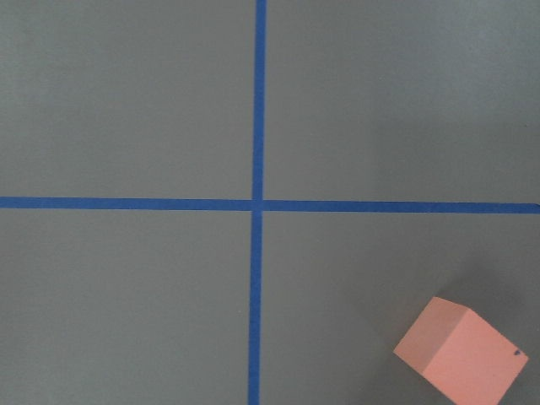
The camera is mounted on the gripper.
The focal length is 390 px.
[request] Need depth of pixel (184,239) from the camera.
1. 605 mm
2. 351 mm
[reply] 2
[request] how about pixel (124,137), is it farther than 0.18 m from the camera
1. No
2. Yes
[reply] 2
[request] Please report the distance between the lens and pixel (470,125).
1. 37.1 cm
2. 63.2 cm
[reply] 1
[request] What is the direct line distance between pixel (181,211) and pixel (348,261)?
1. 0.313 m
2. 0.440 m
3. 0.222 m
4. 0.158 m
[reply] 4
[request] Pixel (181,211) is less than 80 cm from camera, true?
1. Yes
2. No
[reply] 1
